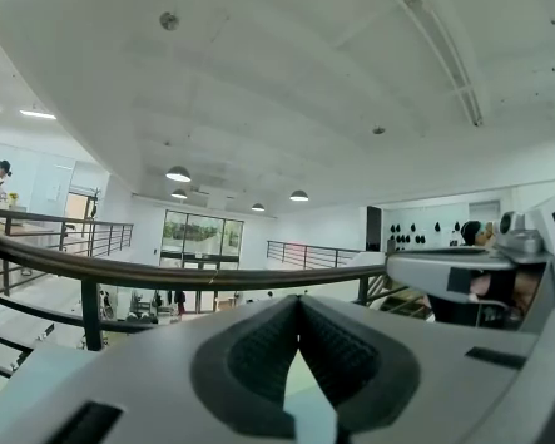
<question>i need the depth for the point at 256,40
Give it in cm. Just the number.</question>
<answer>189.0</answer>
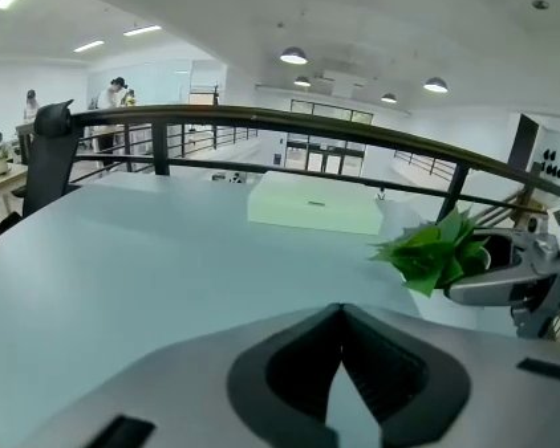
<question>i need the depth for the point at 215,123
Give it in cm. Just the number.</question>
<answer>75.0</answer>
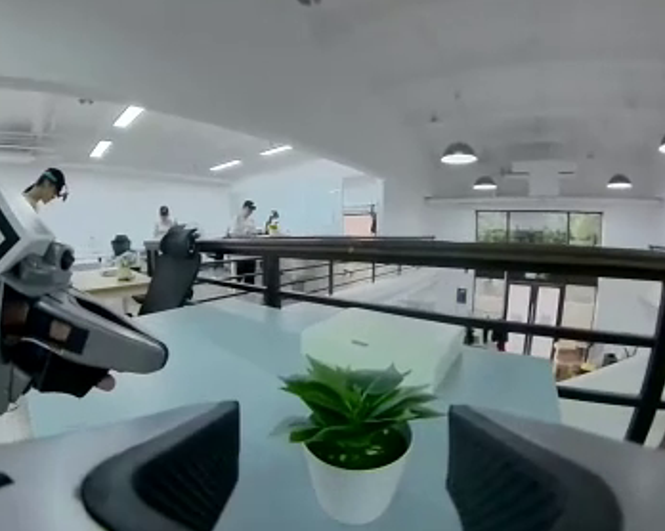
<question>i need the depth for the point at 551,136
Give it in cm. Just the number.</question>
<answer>483.6</answer>
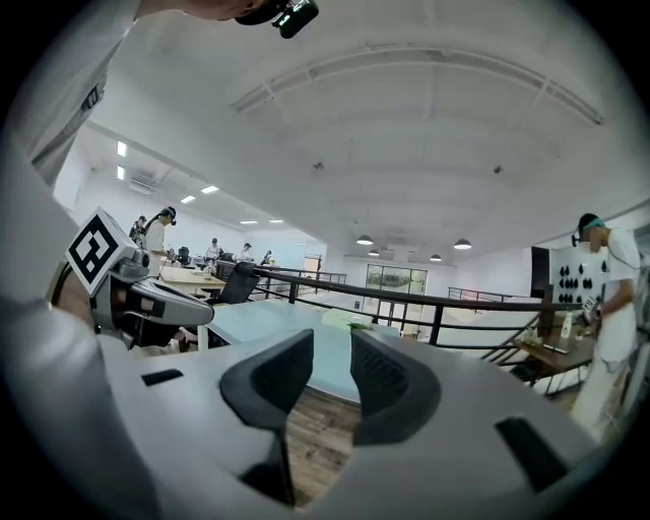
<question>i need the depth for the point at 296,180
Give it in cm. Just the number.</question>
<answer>353.9</answer>
